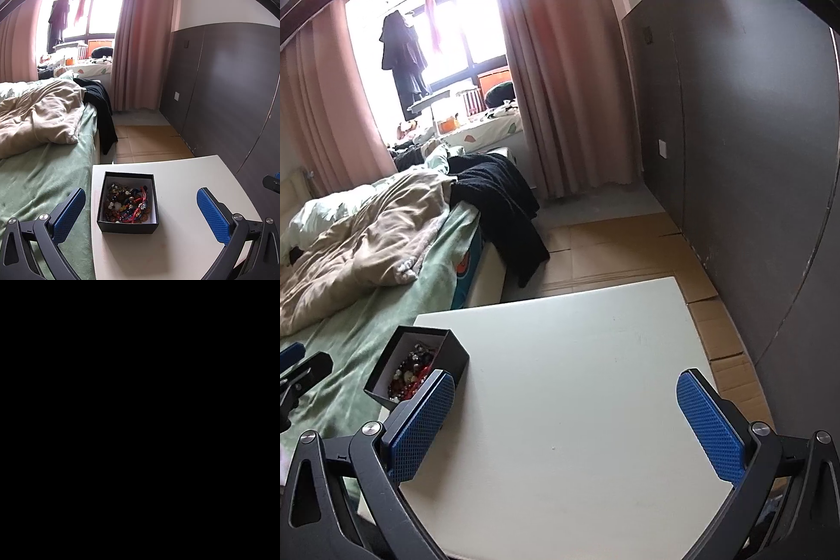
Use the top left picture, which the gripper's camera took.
At what distance from the camera does the white bench at column 182, row 183 appear, in cm? Roughly is fine. Say it as you would aloud. Thirty-three centimetres.
is the bed at column 32, row 172 nearer to camera compared to the black box at column 127, row 225
Answer yes or no. No.
What distance is the point at column 41, row 101 from the camera at, in cm? Roughly is fine. Say it as you would aloud. Fifty-one centimetres.
How far from the camera would you say the point at column 181, row 112 is, in cm? Roughly is fine. Say it as you would aloud. One hundred thirty-one centimetres.
Depth reading at the point at column 153, row 36, in cm? Roughly is fine. Say it as you would aloud. One hundred twenty-one centimetres.
